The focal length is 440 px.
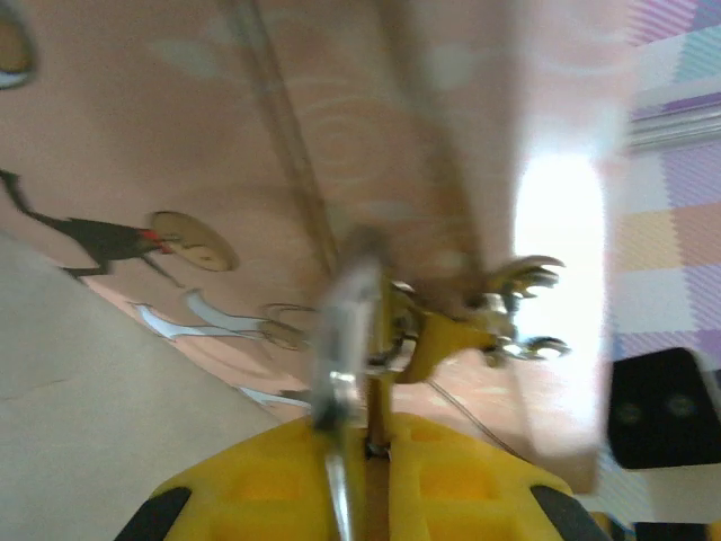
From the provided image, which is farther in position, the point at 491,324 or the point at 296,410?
the point at 296,410

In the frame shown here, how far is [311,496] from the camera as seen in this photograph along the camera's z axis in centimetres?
6.1

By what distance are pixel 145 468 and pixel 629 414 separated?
0.566 feet

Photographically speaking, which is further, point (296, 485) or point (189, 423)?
point (189, 423)

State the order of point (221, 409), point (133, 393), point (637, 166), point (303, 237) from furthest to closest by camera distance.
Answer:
1. point (637, 166)
2. point (221, 409)
3. point (133, 393)
4. point (303, 237)

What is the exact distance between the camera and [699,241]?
59.9 centimetres

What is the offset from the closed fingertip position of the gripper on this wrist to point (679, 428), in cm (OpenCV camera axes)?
(11.9, 2.3, 6.8)

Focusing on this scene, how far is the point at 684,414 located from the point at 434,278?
15.2 centimetres

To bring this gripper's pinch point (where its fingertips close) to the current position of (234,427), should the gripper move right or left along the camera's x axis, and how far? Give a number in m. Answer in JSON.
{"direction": "left", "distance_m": 0.032}

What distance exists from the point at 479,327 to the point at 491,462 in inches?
0.87

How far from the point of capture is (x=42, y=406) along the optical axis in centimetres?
7.2

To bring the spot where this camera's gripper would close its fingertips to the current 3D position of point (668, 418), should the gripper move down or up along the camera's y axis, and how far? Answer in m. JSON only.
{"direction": "down", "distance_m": 0.020}

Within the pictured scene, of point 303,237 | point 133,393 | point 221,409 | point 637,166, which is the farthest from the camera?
point 637,166

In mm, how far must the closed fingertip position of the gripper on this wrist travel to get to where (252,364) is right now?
31

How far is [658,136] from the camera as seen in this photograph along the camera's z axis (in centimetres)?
64.1

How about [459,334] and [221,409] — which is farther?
[221,409]

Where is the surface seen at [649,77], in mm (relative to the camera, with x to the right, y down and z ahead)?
(386, -254, 571)

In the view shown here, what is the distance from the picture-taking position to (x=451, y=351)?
0.080 m

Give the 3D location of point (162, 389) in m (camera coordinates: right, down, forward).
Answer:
(-0.041, 0.025, 0.094)

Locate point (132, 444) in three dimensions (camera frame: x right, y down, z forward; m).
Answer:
(-0.043, 0.034, 0.086)

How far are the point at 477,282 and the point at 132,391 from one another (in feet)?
0.228

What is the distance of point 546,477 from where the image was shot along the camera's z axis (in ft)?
0.214

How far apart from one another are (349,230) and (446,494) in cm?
4.4

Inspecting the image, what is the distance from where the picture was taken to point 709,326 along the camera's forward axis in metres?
0.566

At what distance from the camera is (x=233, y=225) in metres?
0.063

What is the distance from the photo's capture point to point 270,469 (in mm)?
70

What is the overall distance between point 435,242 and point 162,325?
0.198ft
